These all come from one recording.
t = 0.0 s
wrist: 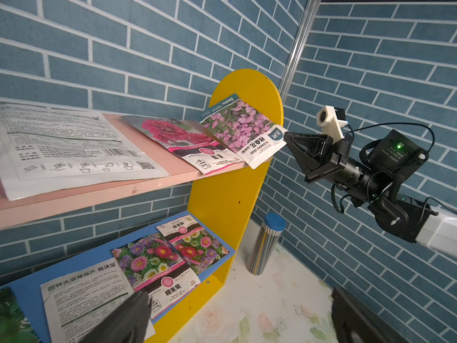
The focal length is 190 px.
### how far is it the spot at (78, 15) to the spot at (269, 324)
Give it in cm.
75.4

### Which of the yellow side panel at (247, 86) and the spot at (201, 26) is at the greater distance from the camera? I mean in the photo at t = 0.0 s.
spot at (201, 26)

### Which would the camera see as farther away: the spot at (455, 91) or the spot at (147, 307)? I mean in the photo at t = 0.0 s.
spot at (455, 91)

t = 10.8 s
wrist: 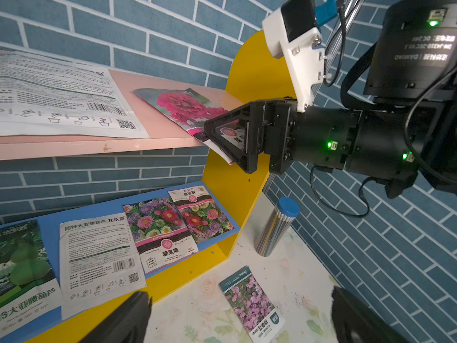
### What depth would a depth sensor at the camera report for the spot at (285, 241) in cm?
72.1

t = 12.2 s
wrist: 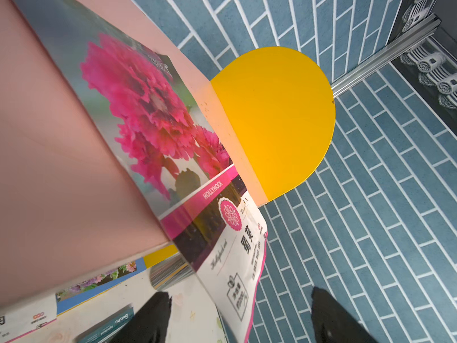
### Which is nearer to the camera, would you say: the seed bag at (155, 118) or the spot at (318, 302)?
spot at (318, 302)

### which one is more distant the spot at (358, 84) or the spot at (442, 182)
spot at (358, 84)

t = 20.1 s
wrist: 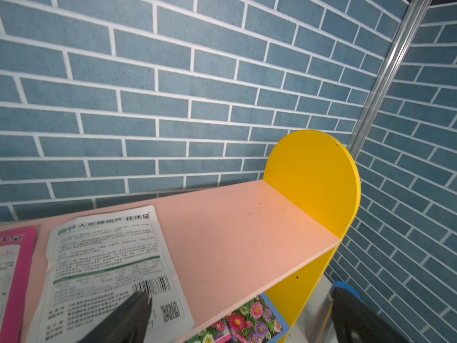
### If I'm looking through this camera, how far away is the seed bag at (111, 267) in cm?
20.1

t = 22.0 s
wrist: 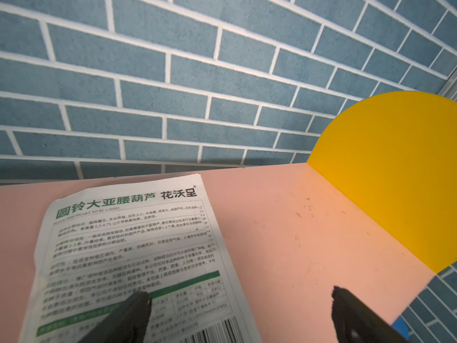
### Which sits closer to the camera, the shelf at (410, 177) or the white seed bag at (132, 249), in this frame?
white seed bag

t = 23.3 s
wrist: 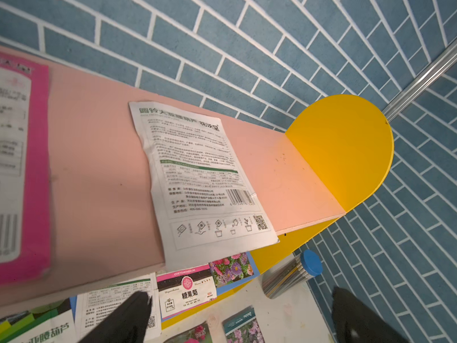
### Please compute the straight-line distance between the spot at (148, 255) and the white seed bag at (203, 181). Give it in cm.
8.5

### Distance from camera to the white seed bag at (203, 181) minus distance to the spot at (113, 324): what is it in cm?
12.0

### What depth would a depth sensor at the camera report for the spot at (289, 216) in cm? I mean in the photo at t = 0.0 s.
83.1

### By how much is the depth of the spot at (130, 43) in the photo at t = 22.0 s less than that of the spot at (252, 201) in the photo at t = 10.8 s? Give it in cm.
21.5

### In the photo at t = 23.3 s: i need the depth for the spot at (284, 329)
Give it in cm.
55.6

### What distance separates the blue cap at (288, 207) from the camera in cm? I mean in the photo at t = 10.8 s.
54.2

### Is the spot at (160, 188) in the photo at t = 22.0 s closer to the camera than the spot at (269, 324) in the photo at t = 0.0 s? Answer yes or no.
yes

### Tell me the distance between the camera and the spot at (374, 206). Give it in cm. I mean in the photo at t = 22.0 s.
23.0

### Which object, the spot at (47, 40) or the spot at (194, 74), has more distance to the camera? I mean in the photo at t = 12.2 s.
spot at (194, 74)

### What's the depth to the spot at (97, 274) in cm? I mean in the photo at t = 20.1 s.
19.3

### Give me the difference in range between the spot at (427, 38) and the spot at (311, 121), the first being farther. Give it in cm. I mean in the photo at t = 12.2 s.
27.8

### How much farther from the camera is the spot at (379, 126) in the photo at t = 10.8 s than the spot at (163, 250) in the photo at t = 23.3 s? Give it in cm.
2.3

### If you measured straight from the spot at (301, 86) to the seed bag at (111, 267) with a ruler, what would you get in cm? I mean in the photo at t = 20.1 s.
50.9

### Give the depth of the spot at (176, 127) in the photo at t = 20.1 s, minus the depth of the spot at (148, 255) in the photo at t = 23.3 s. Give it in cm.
29.4

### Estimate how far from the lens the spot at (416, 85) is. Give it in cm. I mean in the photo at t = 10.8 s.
12.4

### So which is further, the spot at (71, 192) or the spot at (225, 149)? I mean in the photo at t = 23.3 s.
spot at (225, 149)

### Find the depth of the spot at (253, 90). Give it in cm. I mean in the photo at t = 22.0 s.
32.1

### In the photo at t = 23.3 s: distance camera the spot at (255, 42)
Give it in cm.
37.1

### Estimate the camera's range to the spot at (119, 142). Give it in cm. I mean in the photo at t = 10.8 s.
18.9

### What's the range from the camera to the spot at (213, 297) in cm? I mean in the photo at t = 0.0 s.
52.9

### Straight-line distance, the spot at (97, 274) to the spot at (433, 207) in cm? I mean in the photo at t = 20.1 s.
73.3

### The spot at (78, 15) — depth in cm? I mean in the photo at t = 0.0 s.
35.5

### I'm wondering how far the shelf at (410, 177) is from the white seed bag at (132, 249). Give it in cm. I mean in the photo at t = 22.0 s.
27.8

